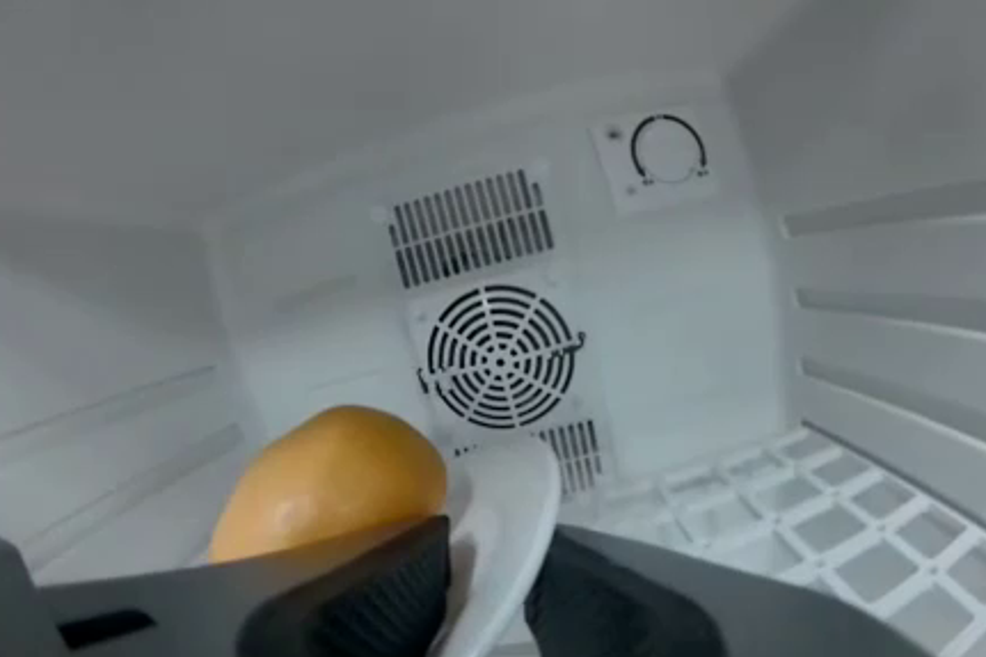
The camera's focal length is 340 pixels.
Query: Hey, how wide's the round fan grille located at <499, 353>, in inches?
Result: approximately 3.2 in
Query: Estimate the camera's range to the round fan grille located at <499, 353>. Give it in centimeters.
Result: approximately 18.5 cm
